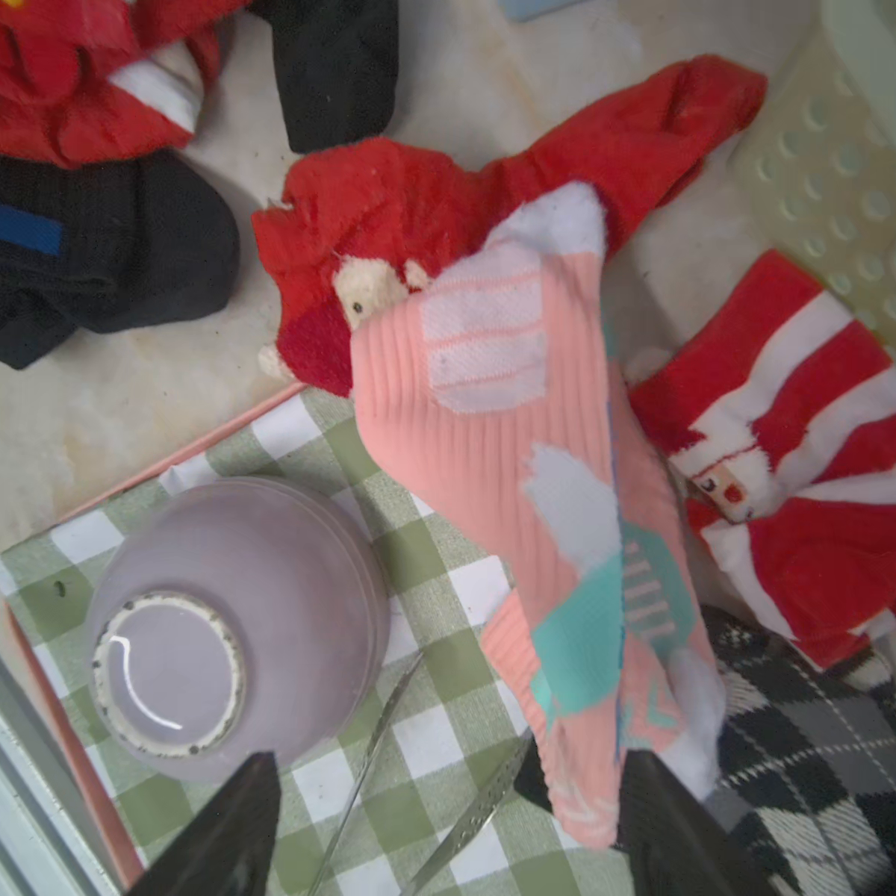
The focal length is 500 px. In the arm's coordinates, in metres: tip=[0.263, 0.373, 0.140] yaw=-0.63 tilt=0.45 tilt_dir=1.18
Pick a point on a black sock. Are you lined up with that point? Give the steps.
Black sock: at (337, 39)
Where the gripper would land: (487, 610)
Error right in the picture ≈ -0.056 m
Error up in the picture ≈ 0.193 m
Picture right, in the arm's axes = (cos(yaw), sin(yaw)) = (cos(-0.63), sin(-0.63)) = (0.808, -0.589)
Picture up, in the arm's axes = (-sin(yaw), cos(yaw)) = (0.589, 0.808)
Move = error right × picture right + error up × picture up = -0.056 × (0.808, -0.589) + 0.193 × (0.589, 0.808) = (0.068, 0.189) m
Goal = tip + move = (0.263, 0.373) + (0.068, 0.189) = (0.331, 0.562) m
Distance to move = √(0.068² + 0.189²) = 0.201 m
Lined up (within 0.02 m)? 0.201 ≥ 0.02, so no
